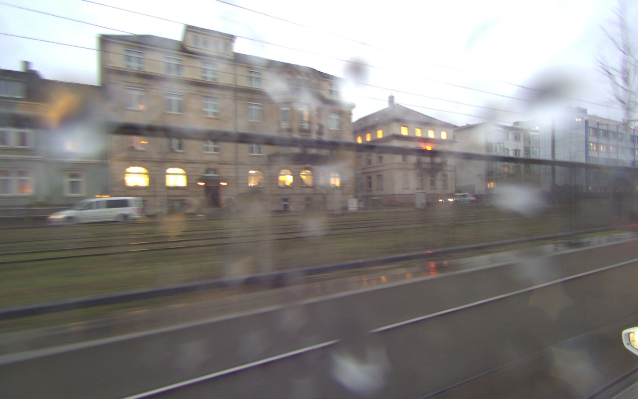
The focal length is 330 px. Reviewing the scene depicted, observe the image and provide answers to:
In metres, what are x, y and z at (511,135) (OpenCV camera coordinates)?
(36.41, -12.24, 62.77)

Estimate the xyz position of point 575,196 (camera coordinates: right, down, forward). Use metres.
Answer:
(3.32, -0.07, 4.27)

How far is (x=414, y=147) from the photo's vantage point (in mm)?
50153

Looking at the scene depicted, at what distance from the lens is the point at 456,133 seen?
206 feet

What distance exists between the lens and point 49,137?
2883cm

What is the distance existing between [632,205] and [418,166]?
4564cm

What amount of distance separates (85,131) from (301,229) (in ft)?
97.8

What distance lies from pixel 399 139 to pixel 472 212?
47.6 metres

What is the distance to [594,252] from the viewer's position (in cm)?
399

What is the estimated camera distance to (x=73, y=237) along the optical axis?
30.7 ft

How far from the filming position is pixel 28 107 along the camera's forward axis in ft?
89.2

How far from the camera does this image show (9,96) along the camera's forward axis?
86.5 feet

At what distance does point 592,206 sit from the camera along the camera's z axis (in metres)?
4.47

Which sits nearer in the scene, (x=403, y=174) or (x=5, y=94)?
(x=5, y=94)

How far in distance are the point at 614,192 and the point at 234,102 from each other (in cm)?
558

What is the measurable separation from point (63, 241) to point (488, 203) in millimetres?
9333

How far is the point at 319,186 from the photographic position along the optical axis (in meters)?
39.7

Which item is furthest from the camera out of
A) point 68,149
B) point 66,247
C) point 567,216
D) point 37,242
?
point 68,149

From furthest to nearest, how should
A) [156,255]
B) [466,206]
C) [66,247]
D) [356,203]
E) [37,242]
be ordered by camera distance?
[356,203] > [37,242] > [66,247] > [156,255] > [466,206]

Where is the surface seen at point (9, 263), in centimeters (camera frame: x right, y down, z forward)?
(-528, 99, 553)

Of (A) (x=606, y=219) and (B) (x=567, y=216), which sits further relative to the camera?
(A) (x=606, y=219)

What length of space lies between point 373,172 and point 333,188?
11616 millimetres

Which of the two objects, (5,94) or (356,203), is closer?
(5,94)
